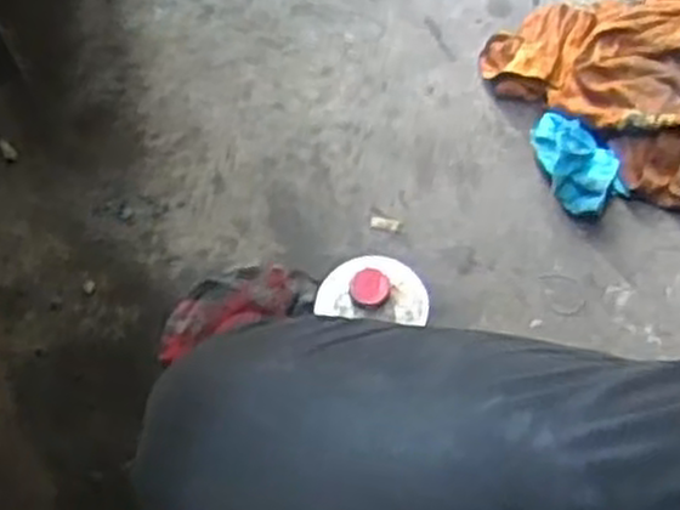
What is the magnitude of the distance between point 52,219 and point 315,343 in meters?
0.569

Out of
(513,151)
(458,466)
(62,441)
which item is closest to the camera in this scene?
(458,466)

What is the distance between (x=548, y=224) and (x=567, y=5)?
0.247m

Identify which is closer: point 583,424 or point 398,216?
point 583,424

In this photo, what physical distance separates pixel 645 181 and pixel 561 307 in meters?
0.153

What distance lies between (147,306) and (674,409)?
1.921 feet

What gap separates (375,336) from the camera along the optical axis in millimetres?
504

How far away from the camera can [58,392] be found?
2.956 feet

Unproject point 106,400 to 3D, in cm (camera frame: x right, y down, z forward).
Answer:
(-21.6, 13.4, 90.4)

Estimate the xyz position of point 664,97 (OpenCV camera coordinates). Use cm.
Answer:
(31.1, -15.0, 92.0)

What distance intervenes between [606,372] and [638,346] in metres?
0.418

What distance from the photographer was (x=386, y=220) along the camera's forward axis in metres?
0.960

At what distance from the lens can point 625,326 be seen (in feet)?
2.940

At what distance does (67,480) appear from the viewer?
2.821 feet

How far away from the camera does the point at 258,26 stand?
3.585ft

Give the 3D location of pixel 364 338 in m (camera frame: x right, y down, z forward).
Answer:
(0.013, 0.043, 0.505)

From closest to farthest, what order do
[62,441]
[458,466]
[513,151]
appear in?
[458,466] < [62,441] < [513,151]

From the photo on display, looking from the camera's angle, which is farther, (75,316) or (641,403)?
(75,316)

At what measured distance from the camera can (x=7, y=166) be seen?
103.4 centimetres

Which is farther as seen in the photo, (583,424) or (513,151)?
(513,151)

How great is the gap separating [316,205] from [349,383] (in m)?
0.513

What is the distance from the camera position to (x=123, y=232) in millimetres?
977

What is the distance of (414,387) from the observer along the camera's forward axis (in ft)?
1.572
